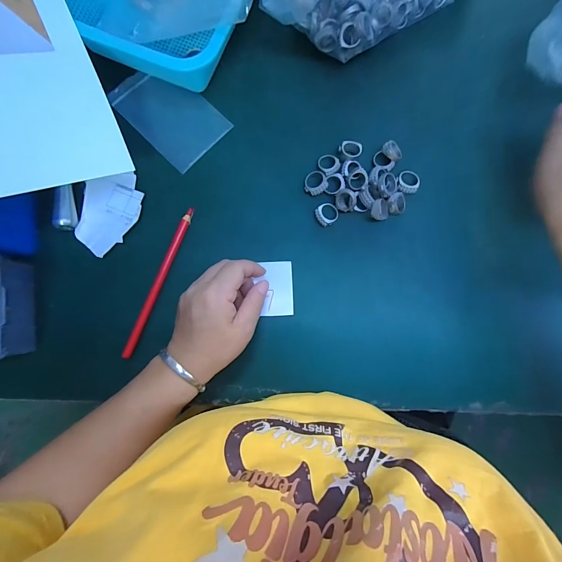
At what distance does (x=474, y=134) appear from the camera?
35.8cm

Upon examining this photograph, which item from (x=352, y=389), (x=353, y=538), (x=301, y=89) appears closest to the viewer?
(x=353, y=538)

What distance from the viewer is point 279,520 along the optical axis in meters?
0.155

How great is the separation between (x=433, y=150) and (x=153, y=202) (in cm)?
31.3

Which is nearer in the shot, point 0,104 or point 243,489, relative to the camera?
point 243,489

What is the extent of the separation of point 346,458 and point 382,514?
0.152 feet

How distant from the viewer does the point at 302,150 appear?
355 millimetres

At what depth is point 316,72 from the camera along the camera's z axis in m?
0.368

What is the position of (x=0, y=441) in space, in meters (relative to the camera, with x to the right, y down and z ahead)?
(-0.899, 0.516, 1.020)

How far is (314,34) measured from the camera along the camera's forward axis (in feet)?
1.127

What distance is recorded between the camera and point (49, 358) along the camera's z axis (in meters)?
0.318

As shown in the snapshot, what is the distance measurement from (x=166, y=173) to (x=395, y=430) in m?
0.325

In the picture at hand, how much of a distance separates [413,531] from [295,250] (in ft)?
0.806

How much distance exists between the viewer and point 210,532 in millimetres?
138

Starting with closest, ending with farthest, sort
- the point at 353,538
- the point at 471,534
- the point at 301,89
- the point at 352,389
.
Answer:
the point at 353,538 < the point at 471,534 < the point at 352,389 < the point at 301,89

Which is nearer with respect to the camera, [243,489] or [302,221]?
[243,489]

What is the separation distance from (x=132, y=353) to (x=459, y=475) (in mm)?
292

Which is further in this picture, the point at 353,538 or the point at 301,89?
the point at 301,89

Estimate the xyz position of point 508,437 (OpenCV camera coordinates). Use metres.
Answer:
(0.727, 0.498, 1.015)

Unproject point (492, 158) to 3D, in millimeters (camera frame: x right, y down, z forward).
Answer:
(233, -135, 349)

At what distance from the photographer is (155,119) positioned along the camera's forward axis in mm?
352

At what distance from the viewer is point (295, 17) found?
337mm

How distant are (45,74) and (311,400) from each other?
0.366m
